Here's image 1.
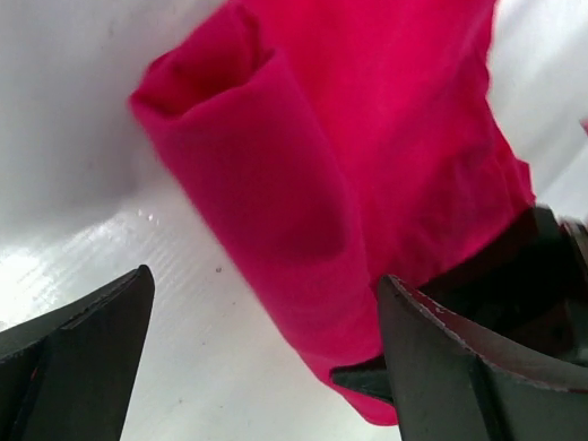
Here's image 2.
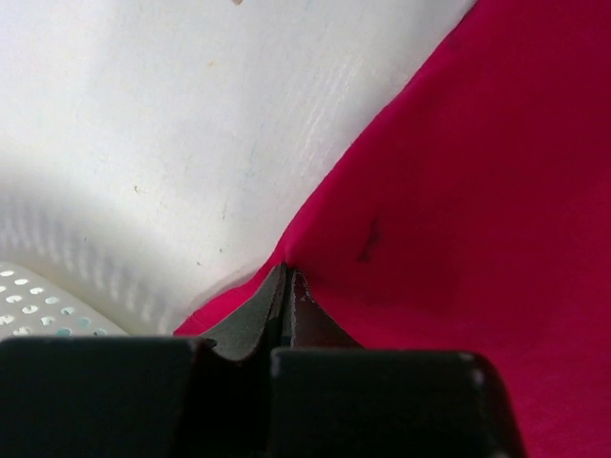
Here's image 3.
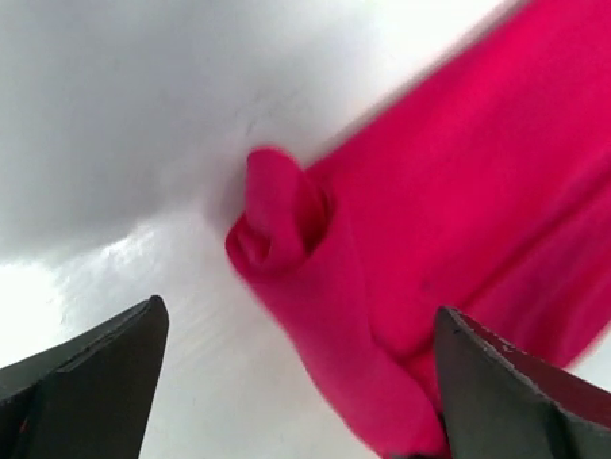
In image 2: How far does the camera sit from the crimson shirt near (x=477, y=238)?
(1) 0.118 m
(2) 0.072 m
(1) 0.118 m
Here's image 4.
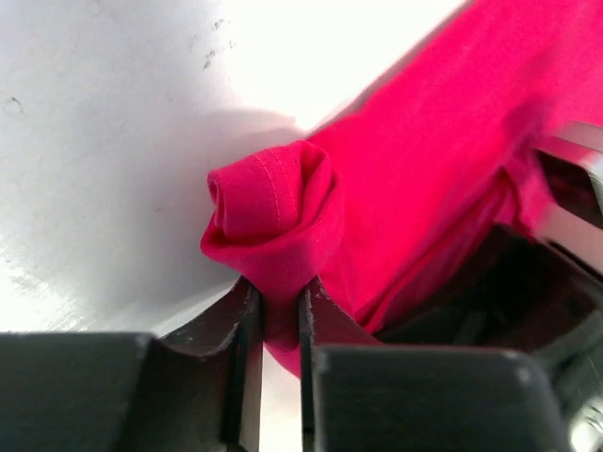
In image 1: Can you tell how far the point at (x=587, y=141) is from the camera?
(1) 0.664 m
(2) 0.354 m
(2) 0.354 m
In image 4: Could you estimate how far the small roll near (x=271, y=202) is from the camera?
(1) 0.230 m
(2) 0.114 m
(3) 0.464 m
(2) 0.114 m
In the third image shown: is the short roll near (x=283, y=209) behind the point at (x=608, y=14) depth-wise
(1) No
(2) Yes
(1) No
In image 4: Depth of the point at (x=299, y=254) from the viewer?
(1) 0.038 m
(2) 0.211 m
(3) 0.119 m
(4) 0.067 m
(3) 0.119 m
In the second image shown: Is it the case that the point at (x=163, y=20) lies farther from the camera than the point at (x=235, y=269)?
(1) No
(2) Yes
(1) No
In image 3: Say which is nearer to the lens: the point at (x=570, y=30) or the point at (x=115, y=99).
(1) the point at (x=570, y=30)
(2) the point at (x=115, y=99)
(2) the point at (x=115, y=99)
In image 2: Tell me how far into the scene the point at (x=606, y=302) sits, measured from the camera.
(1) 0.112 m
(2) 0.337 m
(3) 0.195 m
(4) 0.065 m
(1) 0.112 m
